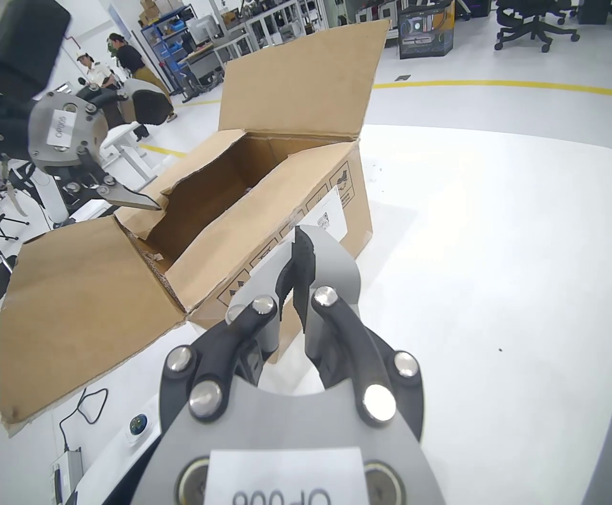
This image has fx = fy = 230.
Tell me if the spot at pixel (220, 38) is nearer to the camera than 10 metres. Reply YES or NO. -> YES.
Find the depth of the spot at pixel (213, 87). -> 4.726 metres.
